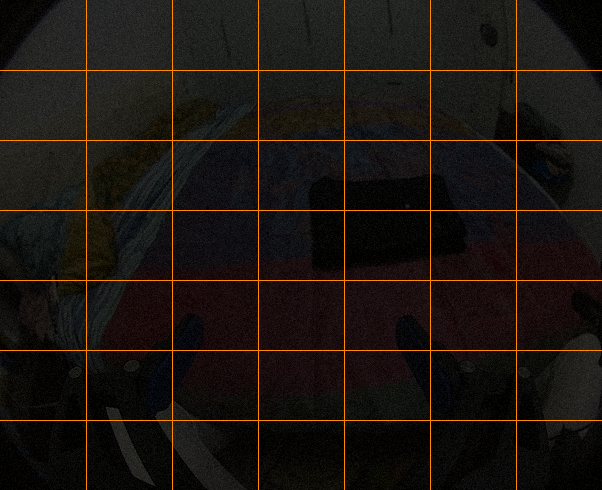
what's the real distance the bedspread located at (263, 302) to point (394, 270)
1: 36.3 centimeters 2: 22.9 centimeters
2
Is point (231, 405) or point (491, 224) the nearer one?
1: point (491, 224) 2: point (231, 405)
2
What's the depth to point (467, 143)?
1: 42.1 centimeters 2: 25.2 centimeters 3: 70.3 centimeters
3
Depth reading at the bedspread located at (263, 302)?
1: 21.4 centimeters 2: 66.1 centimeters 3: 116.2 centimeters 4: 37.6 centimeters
4
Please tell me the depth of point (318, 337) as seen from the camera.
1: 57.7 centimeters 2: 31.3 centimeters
2
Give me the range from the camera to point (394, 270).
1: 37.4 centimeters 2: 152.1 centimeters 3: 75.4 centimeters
1
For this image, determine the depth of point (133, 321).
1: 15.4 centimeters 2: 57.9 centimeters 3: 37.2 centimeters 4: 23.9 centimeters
3
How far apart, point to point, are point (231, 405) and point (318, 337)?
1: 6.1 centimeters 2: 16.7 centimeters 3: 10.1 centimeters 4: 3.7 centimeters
2
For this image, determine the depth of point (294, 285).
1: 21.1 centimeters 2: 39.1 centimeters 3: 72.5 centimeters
2
